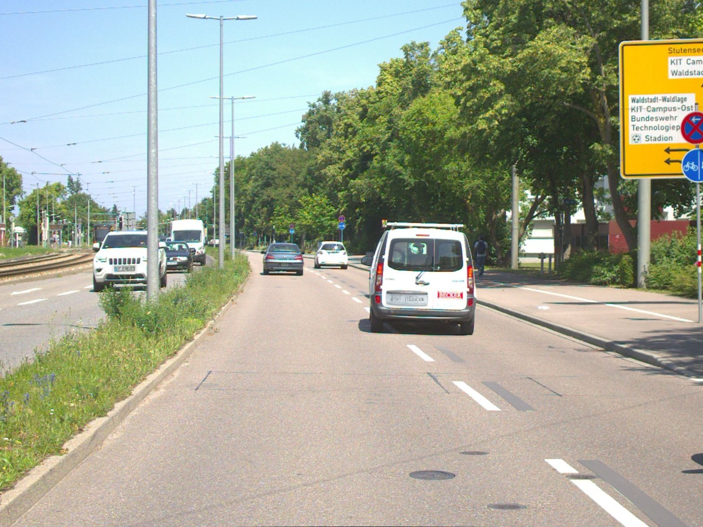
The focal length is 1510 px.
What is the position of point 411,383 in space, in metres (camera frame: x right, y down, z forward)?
(0.62, 1.24, 15.68)

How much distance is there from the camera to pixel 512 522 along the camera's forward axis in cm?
795

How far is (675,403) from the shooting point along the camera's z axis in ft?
46.9

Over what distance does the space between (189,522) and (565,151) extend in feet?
150

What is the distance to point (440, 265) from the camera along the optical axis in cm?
2424

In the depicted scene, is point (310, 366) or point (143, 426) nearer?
point (143, 426)

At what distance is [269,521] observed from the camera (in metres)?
7.94

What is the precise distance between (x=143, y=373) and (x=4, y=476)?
236 inches

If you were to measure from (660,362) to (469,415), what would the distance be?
7.74 m

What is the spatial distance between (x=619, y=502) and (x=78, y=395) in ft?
16.2

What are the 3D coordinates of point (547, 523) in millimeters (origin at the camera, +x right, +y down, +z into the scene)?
(1039, 1372, 7996)

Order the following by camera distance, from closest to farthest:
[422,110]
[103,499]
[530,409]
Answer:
[103,499] → [530,409] → [422,110]

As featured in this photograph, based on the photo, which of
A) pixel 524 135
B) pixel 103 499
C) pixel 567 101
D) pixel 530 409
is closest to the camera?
pixel 103 499

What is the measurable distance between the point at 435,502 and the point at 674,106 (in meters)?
25.3

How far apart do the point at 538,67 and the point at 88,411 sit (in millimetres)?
35854

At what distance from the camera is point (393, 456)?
10380mm

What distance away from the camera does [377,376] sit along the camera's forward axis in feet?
53.8

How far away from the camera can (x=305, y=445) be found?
1091 cm

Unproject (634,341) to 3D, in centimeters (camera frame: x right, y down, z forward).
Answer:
(416, 114, 2216)

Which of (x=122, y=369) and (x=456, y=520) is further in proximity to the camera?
(x=122, y=369)

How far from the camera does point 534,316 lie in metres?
30.5

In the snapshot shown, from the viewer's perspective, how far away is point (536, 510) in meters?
8.41

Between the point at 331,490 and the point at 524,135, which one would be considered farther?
the point at 524,135
